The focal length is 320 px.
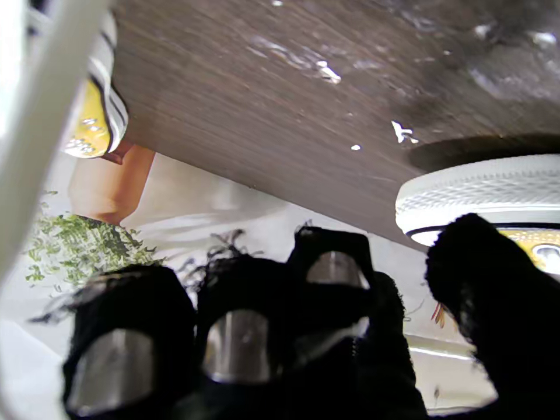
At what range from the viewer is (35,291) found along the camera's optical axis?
1.149 feet

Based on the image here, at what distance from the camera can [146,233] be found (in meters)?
0.409

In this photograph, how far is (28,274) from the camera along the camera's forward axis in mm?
347

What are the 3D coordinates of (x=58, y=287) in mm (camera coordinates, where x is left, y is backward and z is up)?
(263, -361, -92)

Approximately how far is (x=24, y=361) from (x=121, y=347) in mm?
410

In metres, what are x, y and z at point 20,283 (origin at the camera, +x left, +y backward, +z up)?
(0.296, -0.344, -0.084)

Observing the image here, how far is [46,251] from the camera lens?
35.7 cm

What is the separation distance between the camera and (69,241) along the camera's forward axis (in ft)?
1.206

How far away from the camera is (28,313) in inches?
13.58

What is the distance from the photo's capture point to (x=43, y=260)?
35.5 centimetres

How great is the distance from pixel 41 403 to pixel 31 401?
11mm

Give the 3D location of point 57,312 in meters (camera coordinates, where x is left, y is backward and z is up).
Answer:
(0.264, -0.360, -0.121)

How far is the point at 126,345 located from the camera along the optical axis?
5.9 centimetres

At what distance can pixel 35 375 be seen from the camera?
34.4 cm
